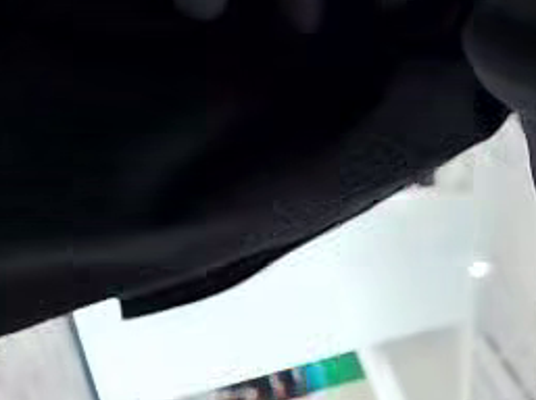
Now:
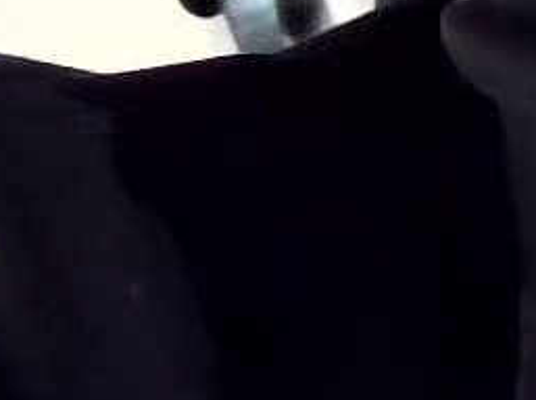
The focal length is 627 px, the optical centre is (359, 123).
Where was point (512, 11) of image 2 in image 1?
on the gripper
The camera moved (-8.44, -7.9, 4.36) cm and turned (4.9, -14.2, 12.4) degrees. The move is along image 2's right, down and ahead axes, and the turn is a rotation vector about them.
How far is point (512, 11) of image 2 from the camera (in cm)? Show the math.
Same point in image 1: it moves with the camera, so can't triangulate
Estimated depth ≈ 6.3 cm
